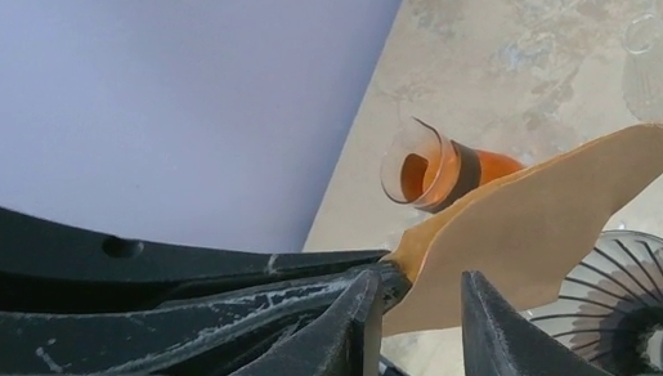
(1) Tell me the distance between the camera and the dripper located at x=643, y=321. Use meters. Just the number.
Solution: 0.290
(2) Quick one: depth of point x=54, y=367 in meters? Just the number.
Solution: 0.127
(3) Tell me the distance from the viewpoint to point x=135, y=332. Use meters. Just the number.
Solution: 0.140
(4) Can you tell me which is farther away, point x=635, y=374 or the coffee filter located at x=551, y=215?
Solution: point x=635, y=374
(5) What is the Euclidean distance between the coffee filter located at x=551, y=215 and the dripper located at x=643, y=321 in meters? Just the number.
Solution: 0.172
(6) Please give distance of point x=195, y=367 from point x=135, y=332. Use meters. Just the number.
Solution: 0.016
